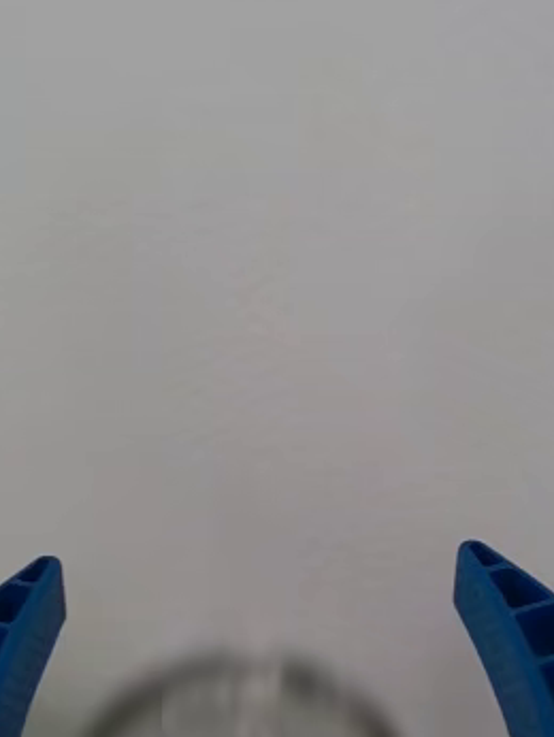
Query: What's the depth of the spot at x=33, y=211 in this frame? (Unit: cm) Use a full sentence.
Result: The distance from the camera to the spot at x=33, y=211 is 22.2 cm.
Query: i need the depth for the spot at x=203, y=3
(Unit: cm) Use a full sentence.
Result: From the lens, the spot at x=203, y=3 is about 19.0 cm away.
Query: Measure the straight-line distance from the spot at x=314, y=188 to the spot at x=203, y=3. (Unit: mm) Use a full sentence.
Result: The distance of the spot at x=314, y=188 from the spot at x=203, y=3 is about 50 mm.
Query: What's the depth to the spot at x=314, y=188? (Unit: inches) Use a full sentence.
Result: The distance between the lens and the spot at x=314, y=188 is 7.7 in.
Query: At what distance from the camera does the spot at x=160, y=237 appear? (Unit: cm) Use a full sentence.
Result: In camera coordinates, the spot at x=160, y=237 has a depth of 21.1 cm.
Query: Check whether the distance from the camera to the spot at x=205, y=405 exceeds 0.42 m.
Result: No
